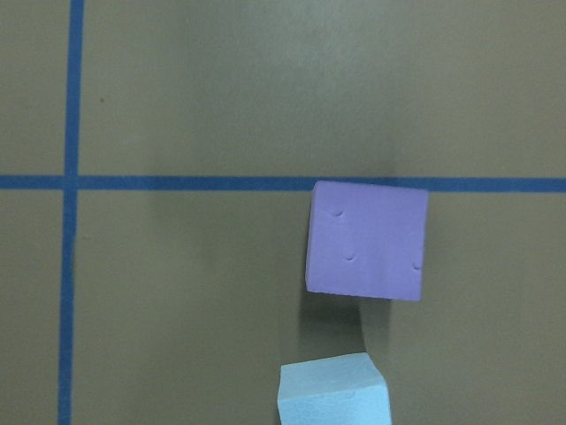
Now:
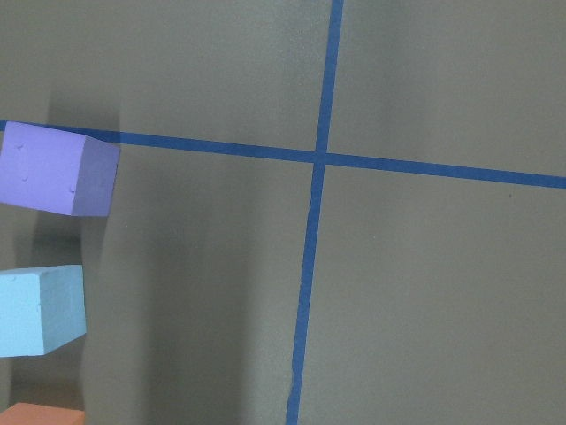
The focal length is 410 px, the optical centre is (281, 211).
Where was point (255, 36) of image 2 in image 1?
[552, 46]
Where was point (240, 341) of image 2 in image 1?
out of view
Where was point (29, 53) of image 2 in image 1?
[269, 88]
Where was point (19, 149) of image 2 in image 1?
[338, 217]
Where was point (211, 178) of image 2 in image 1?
[520, 226]
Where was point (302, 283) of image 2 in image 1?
out of view
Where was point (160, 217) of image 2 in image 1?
[460, 281]
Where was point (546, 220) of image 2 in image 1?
out of view
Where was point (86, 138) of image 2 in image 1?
[426, 195]
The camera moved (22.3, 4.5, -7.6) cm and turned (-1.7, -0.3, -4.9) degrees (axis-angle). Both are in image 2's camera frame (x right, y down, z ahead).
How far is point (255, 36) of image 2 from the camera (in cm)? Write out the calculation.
Same point in image 1: (552, 46)
Lens distortion: small
Without the rotation = (552, 46) rotated by (1.7, 0.3, 4.9) degrees = (572, 55)
Parallax in x = 572 - 255 = 317 px
Pixels from centre = 572 - 281 = 291 px
Depth = (focal length * move right - pixels from centre * move ahead) / parallax = (410 * 22.3 - 291 * (-7.6)) / 317 = (9143 - (-2211.6)) / 317 = 11354.6 / 317 = 35.8 cm
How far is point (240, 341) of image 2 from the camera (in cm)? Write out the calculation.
Same point in image 1: out of view, so can't triangulate
Estimated depth ~ 35.1 cm
